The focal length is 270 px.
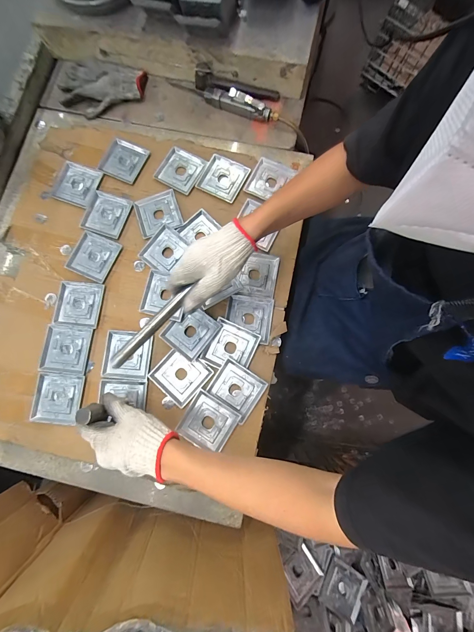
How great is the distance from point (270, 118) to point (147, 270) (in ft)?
1.379

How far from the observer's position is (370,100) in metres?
1.299

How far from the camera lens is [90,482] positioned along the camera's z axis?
0.479 meters

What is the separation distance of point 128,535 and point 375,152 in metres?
0.719

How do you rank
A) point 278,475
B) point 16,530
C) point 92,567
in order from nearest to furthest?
point 278,475 < point 92,567 < point 16,530

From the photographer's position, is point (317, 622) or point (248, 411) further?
point (317, 622)

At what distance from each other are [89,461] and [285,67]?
85.0cm

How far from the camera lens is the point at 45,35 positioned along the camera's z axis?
62.0cm

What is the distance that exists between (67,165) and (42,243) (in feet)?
0.611

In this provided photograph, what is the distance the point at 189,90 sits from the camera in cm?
62.0

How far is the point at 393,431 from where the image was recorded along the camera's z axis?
109.6cm

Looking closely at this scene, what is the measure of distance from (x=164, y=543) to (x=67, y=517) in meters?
0.249

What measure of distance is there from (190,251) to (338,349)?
34.1cm

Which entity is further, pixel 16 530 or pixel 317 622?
pixel 317 622

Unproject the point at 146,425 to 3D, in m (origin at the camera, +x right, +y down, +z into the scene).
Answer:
(-0.133, 0.161, 0.393)

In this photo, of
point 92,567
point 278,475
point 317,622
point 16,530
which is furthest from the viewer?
point 317,622

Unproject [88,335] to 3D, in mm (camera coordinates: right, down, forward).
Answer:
(-290, 38, 522)

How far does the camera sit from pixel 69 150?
604 millimetres

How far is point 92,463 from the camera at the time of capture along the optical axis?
1.587ft

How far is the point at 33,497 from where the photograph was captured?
0.547 metres

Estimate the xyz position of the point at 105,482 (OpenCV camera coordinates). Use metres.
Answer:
(-0.237, 0.299, 0.480)

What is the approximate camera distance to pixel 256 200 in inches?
21.72

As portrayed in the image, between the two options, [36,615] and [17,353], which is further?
[17,353]
